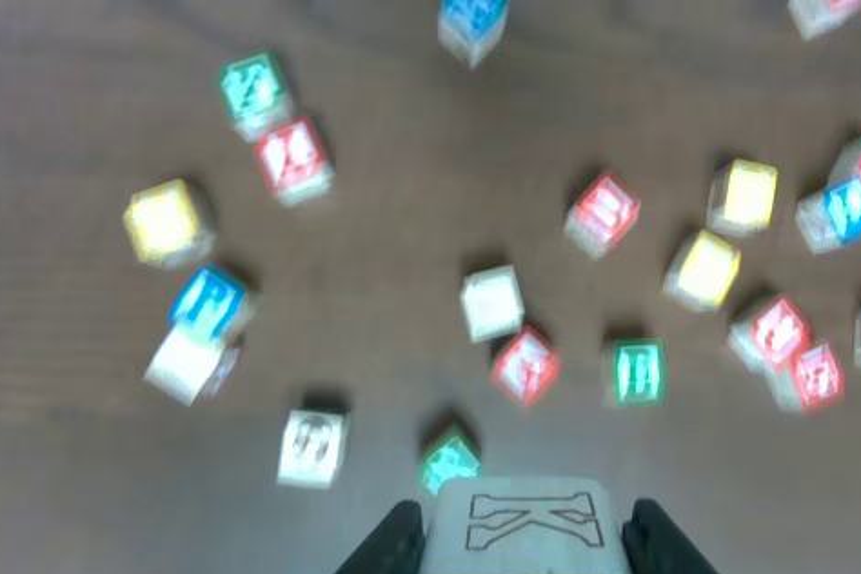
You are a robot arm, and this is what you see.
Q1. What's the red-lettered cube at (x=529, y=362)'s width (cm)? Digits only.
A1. 3.5

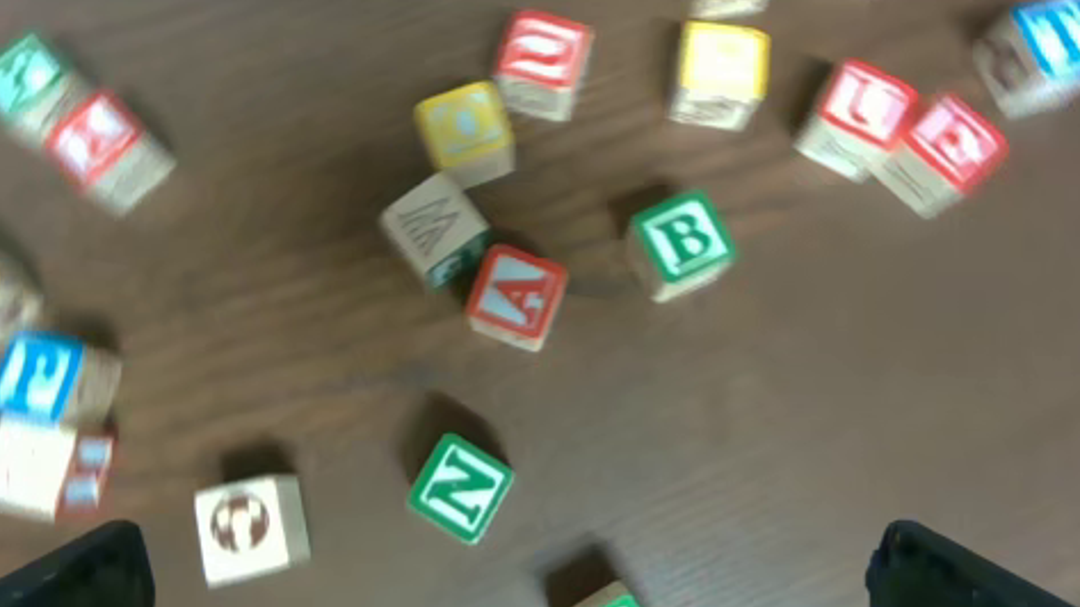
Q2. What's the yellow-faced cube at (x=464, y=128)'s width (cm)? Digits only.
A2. 3.3

